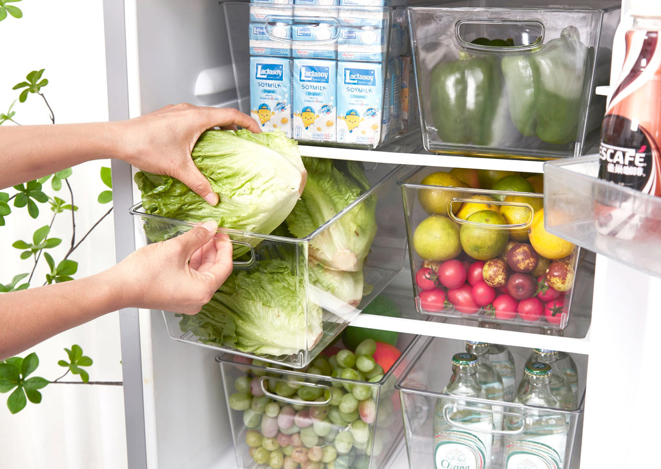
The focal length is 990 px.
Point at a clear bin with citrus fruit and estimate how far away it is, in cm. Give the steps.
Location: (486, 248)
Endpoints: (405, 181), (568, 316)
Size in the image = √((568 − 405)² + (316 − 181)²) = 212 px
Physical size ≈ 23.3 cm
Distance = focal length × physical size / size in the image = 990 × 23.3 / 212 = 108.8 cm
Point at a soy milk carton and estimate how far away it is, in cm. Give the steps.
Location: (314, 100)
Endpoints: (313, 59), (315, 141)
Size in the image = √((315 − 313)² + (141 − 59)²) = 82 px
Physical size ≈ 9.0 cm
Distance = focal length × physical size / size in the image = 990 × 9.0 / 82 = 108.7 cm
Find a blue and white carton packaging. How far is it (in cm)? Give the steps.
Location: (359, 103)
Endpoints: (359, 62), (359, 144)
Size in the image = 144 − 62 = 82 px
Physical size ≈ 8.9 cm
Distance = focal length × physical size / size in the image = 990 × 8.9 / 82 = 107.5 cm
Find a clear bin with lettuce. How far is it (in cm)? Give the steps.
Location: (281, 243)
Endpoints: (134, 205), (397, 271)
Size in the image = √((397 − 134)² + (271 − 205)²) = 271 px
Physical size ≈ 28.8 cm
Distance = focal length × physical size / size in the image = 990 × 28.8 / 271 = 105.2 cm
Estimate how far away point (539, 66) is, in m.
1.017
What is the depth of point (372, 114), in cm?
107.7
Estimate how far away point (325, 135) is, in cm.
109.8
